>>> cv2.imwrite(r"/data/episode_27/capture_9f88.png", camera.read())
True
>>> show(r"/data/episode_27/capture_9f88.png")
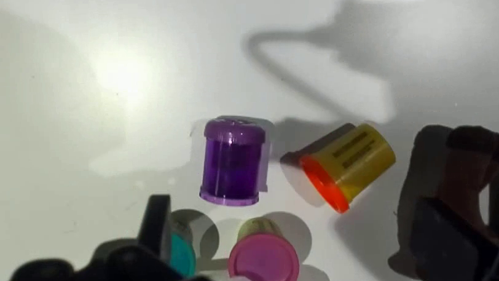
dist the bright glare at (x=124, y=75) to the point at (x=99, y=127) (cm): 4.8
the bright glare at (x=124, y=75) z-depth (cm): 35.5
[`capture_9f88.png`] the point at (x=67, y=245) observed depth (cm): 37.8
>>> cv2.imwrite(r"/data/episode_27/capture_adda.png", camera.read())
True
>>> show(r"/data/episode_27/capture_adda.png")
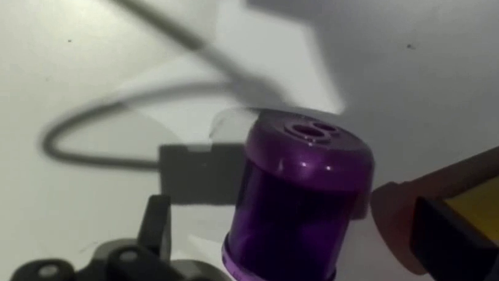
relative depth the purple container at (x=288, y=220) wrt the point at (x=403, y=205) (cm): -4.6
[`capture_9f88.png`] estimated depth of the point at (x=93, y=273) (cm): 11.1
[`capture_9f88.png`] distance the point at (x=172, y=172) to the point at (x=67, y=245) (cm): 11.3
